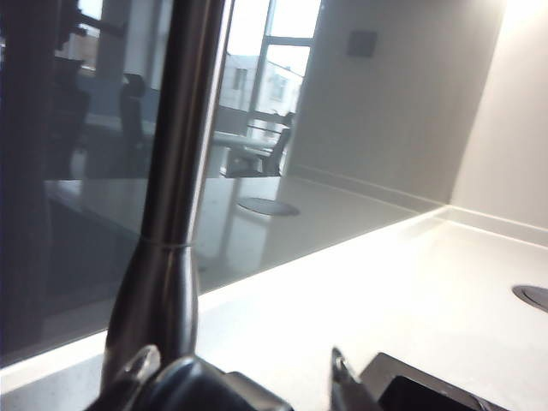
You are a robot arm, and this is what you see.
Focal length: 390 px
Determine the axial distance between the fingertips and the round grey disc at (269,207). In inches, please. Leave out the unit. 11.6
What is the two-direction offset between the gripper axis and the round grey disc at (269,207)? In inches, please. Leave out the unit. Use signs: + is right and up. [-0.2, -4.8]
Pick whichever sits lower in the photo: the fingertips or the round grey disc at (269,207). the fingertips
